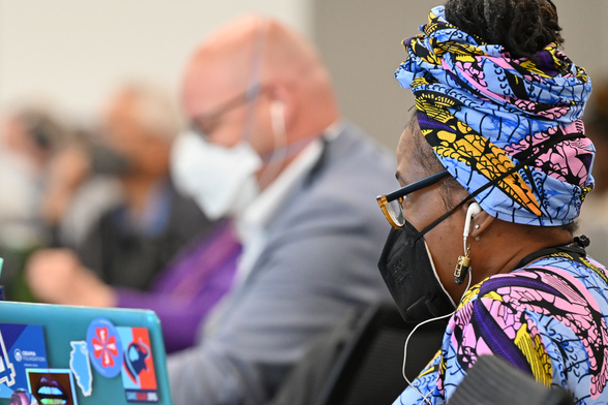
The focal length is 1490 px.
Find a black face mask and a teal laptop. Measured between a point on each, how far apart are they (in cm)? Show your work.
Black face mask: at (413, 276), depth: about 150.2 cm
Teal laptop: at (57, 395), depth: about 138.3 cm
Difference in the image plane: about 36.6 cm
Depth difference = 150.2 - 138.3 = 11.9 cm
Distance = sqrt(difference in the image plane^2 + depth difference^2) = sqrt(36.6^2 + 11.9^2) = 38.5 cm
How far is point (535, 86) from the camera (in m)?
1.39
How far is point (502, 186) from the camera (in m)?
1.40
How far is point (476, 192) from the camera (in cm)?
141.3
